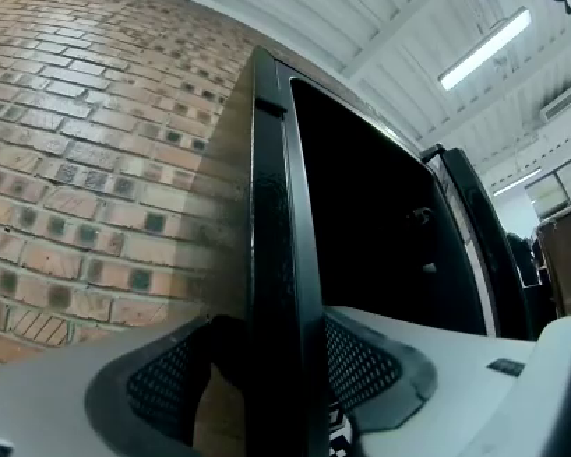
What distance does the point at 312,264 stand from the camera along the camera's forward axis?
0.341ft

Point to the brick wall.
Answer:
[2, 183]

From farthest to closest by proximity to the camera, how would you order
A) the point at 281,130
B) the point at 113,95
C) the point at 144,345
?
the point at 113,95, the point at 281,130, the point at 144,345

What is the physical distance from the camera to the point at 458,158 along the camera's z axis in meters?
0.302

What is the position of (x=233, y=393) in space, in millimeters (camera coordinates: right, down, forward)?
(-22, 78, 85)

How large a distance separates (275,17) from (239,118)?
6.347 feet

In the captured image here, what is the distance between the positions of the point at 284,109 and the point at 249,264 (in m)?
0.101

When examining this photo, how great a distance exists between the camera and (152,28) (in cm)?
53.6

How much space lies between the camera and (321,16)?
1.225 m

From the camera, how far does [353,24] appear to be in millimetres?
1291

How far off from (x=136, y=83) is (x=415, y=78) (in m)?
2.568

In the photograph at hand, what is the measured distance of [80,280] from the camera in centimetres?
27.1

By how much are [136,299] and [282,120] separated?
386 mm

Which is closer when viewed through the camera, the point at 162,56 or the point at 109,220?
the point at 109,220

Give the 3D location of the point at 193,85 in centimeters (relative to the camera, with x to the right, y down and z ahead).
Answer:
(-29.9, -46.5, 55.9)

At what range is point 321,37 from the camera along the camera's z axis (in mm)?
1396

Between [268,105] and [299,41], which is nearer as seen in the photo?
[268,105]

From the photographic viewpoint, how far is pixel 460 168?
11.78 inches
